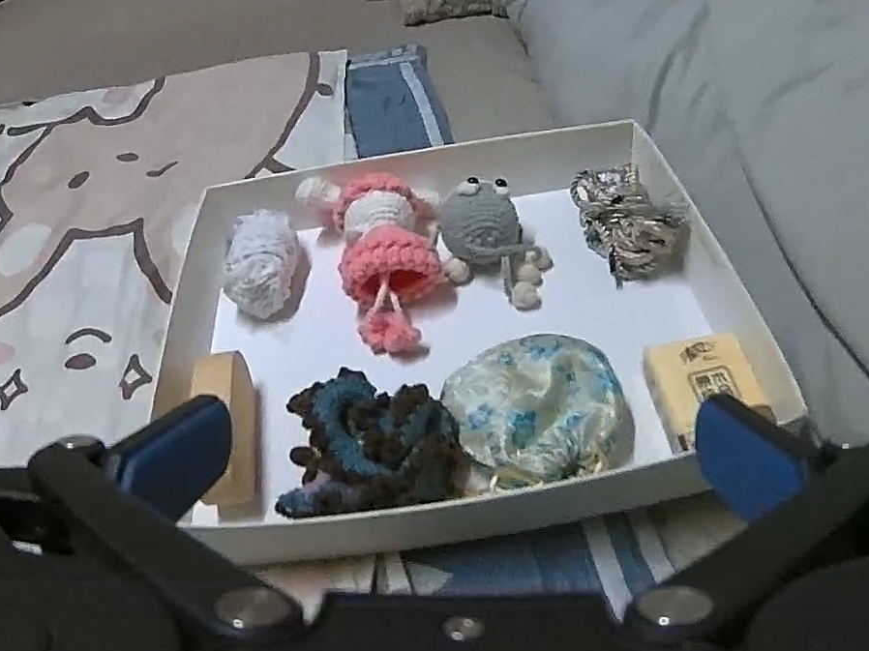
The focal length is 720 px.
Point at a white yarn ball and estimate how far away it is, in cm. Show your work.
Location: (262, 255)
Edges: (226, 253), (295, 272)
Span in pixels = √((295 - 226)² + (272 - 253)²) = 72 px
Physical span ≈ 4.7 cm
Depth = focal length · physical span / span in pixels = 720 · 4.7 / 72 = 47.0 cm
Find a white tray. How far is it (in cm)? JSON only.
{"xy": [295, 352], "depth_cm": 42.5}
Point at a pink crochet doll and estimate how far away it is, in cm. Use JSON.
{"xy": [392, 265], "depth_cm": 41.8}
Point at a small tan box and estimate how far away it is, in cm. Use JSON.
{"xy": [693, 369], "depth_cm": 35.5}
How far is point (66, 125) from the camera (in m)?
0.671
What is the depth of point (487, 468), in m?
0.329
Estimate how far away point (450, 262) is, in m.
0.458
